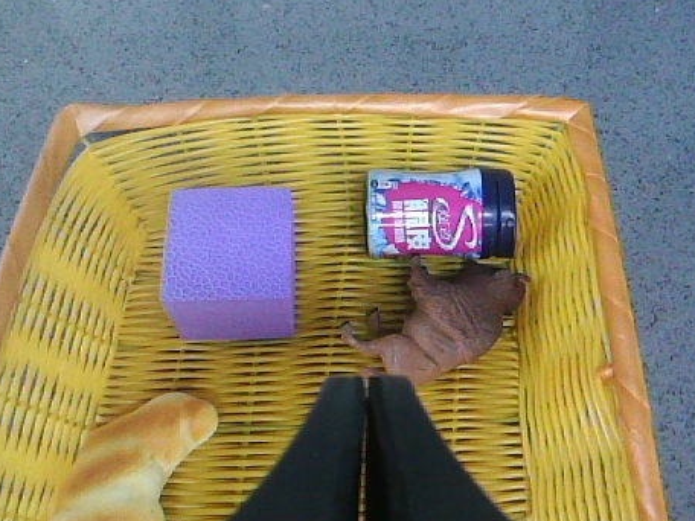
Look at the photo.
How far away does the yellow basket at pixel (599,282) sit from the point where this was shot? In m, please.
0.346 meters.
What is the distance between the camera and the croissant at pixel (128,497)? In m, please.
0.330 meters.
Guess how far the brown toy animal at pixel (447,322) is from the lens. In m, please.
0.370 meters.
